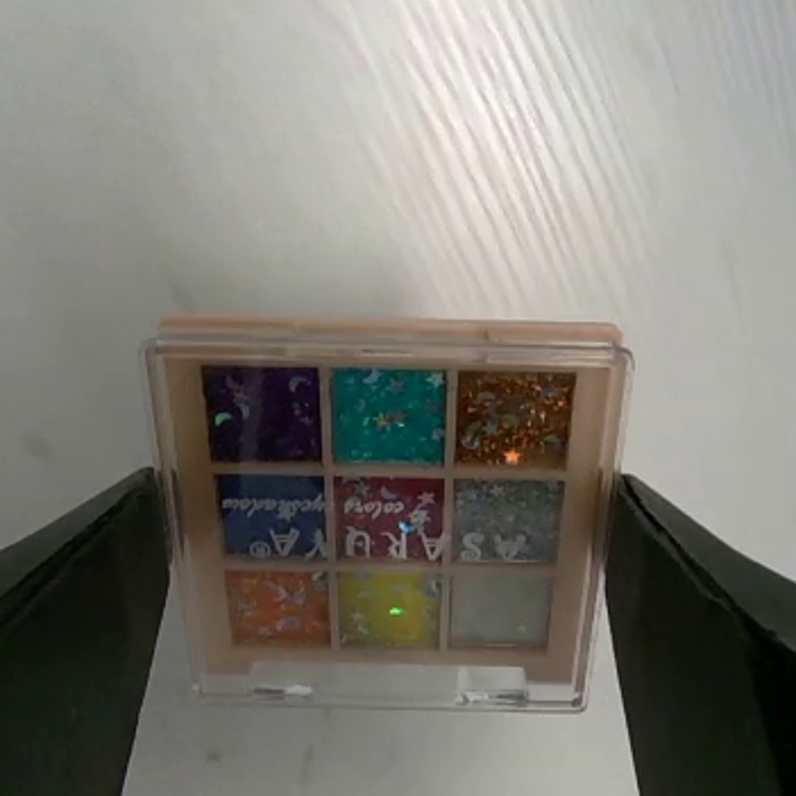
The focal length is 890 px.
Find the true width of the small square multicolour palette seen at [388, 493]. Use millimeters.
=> 70 millimeters
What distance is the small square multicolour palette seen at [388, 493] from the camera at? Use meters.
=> 0.14 meters
